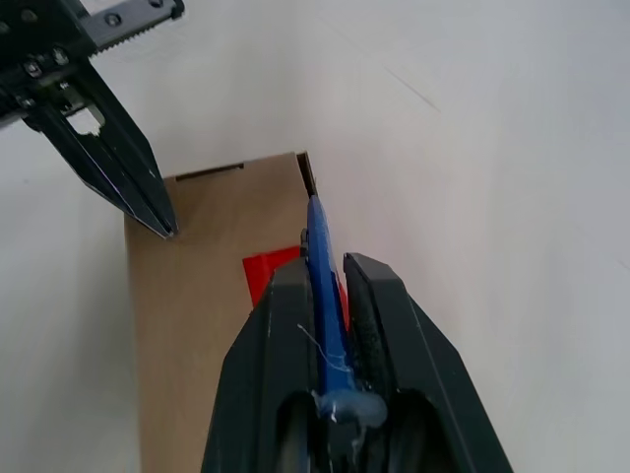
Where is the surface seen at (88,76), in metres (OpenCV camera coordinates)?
(-0.089, -0.064, 0.155)

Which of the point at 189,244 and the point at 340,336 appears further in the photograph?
the point at 189,244

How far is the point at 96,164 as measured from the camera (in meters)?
0.16

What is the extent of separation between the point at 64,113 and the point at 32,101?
15mm

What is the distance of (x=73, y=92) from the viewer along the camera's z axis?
0.16m

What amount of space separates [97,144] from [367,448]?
6.17 inches

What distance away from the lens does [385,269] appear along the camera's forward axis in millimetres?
82

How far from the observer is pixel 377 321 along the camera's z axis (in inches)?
2.67

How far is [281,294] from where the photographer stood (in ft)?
0.24

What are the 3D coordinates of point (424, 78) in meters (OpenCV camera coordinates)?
(0.095, -0.128, 0.313)

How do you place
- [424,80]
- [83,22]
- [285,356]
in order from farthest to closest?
[424,80] → [83,22] → [285,356]

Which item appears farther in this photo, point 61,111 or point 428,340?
point 61,111

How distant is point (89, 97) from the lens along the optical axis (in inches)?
6.25

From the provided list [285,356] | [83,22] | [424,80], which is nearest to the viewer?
[285,356]

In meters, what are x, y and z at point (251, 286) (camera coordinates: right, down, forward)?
(-0.024, 0.022, 0.167)

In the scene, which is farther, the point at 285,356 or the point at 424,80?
the point at 424,80

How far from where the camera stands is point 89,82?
0.16 metres

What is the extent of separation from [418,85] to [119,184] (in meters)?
0.24

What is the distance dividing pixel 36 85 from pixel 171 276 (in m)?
0.09

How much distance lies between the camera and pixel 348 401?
6.0cm

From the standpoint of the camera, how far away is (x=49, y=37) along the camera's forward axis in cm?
14.1

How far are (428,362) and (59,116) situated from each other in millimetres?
166

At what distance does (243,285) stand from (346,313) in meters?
0.10
